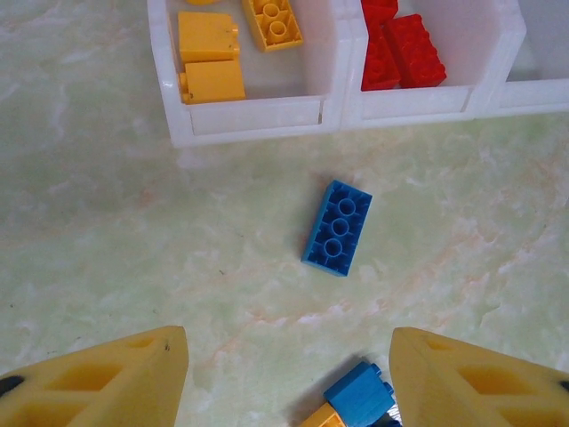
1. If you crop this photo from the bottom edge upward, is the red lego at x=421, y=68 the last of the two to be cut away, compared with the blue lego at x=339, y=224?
Yes
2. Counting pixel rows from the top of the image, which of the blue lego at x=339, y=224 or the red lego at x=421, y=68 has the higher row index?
The blue lego
